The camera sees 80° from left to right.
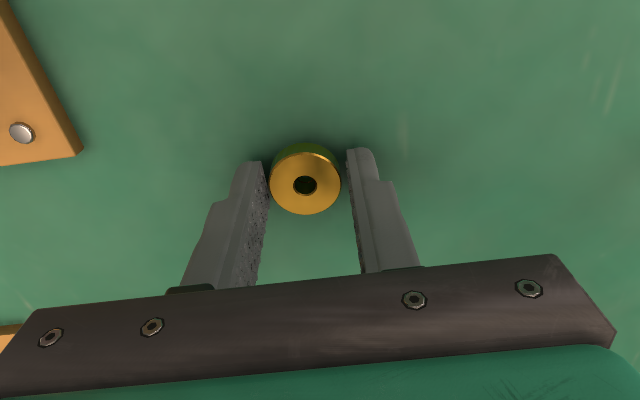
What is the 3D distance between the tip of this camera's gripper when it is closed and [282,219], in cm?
3.1

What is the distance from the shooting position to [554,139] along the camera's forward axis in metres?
0.164

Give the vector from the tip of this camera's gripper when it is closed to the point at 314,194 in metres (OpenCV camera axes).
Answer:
(0.003, 0.008, -0.005)

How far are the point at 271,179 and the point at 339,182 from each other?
0.028m

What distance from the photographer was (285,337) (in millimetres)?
68

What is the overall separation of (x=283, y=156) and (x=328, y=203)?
0.092 ft

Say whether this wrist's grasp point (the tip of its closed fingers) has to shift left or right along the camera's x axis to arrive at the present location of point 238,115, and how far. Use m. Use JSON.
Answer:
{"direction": "left", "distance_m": 0.027}

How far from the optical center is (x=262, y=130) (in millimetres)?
159

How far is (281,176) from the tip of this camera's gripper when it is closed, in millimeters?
14

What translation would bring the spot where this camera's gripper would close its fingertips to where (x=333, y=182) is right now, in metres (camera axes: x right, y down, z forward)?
(0.011, 0.004, -0.008)

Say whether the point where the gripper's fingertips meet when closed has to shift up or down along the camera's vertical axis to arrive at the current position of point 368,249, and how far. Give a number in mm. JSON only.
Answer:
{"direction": "down", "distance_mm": 24}

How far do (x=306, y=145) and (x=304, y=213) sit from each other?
0.029m

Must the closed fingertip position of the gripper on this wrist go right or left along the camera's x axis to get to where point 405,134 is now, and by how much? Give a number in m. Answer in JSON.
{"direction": "right", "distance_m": 0.042}

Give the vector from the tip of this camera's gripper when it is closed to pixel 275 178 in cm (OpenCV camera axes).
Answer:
(-1.2, 0.2, -1.0)

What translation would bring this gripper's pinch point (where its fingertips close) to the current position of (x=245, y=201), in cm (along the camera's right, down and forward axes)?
(-2.0, 1.1, -3.1)

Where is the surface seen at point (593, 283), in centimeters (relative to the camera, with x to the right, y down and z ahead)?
(15.2, 4.6, 21.3)

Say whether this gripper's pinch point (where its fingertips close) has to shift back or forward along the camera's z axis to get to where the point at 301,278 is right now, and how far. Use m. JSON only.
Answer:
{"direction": "forward", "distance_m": 0.042}

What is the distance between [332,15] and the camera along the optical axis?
0.136 metres

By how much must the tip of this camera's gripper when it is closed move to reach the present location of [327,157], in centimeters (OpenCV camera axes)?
(0.9, -0.6, -1.2)

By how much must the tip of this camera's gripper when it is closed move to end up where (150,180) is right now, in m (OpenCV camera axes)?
(-0.070, 0.002, 0.007)
